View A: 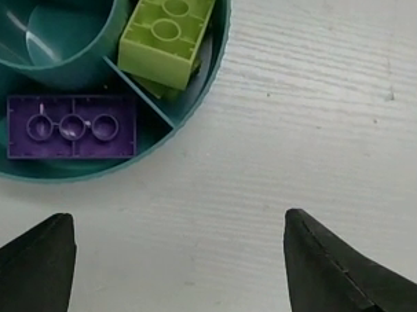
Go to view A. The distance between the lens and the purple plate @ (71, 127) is 0.265 metres.
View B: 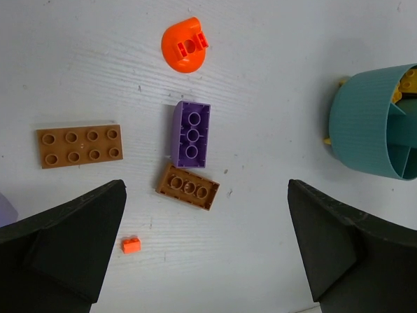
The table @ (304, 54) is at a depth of 0.355 metres.
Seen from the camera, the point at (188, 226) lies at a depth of 0.301 metres.
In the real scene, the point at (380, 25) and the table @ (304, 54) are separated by 0.184 metres, point to point.
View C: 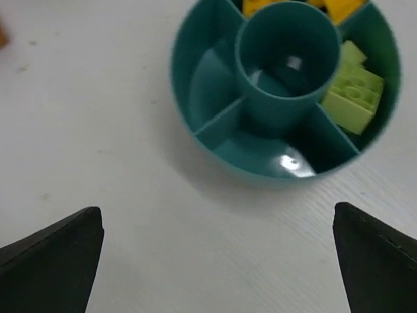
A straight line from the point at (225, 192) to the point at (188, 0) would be 0.182 metres long.
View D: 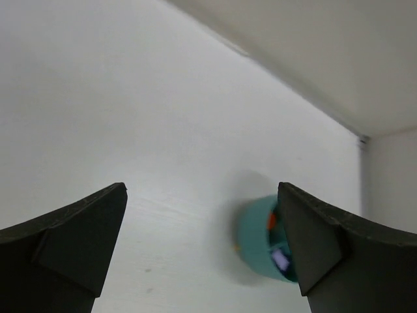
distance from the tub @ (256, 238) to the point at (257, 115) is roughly 0.285 metres
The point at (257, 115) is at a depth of 0.579 metres.
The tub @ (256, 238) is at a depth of 0.412 metres.
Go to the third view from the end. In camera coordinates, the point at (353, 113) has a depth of 0.333 metres.
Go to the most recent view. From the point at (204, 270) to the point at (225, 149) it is 0.226 metres.
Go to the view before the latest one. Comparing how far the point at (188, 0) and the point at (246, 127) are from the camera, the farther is the point at (188, 0).
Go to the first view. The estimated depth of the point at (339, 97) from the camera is 0.323 metres.
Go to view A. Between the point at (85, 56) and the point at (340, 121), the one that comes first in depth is the point at (85, 56).
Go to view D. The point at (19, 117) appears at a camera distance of 0.337 metres.
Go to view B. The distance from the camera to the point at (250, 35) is 0.309 metres.
